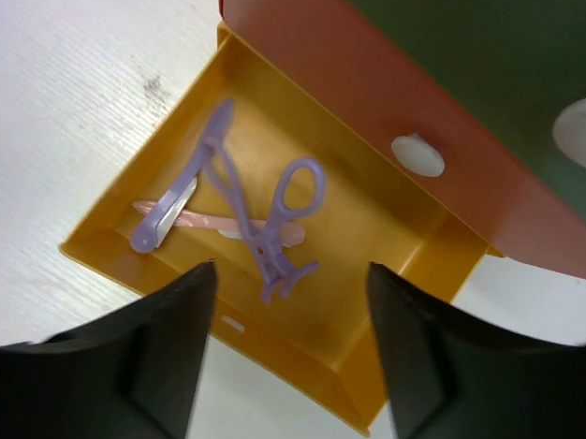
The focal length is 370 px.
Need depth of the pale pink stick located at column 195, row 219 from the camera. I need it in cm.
23.0 cm
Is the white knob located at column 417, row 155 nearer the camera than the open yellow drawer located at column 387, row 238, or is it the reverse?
The white knob
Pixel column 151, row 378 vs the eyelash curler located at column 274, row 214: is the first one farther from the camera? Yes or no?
No
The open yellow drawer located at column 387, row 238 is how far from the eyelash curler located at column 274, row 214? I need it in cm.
8.3 cm
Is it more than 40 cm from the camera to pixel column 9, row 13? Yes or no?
No
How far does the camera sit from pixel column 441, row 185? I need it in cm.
16.0 cm
